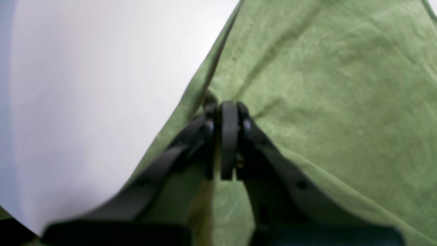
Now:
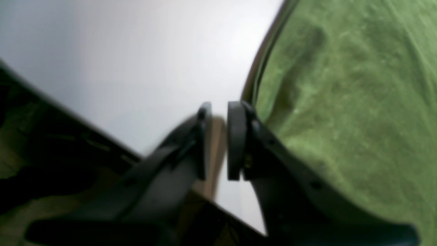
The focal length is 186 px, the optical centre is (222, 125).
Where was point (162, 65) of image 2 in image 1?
[96, 165]
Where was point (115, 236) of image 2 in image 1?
on the gripper
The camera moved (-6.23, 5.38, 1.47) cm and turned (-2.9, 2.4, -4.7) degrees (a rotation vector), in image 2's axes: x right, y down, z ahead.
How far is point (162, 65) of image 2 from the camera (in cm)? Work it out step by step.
Same point in image 1: (96, 165)
Lens distortion: small
With the camera's turn undone = (96, 165) rotated by (2.9, -2.4, 4.7) degrees = (83, 145)
Disparity in y = 145 - 65 = 80 px
Pixels from centre = 145 - 125 = 20 px
Depth = (focal length * move down - pixels from centre * move ahead) / disparity = (186 * 5.38 - 20 * 1.47) / 80 = (1000.68 - 29.4) / 80 = 971.28 / 80 = 12.1 cm
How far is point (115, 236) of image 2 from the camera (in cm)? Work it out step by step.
Same point in image 1: it moves with the camera, so can't triangulate
Depth: about 3.8 cm
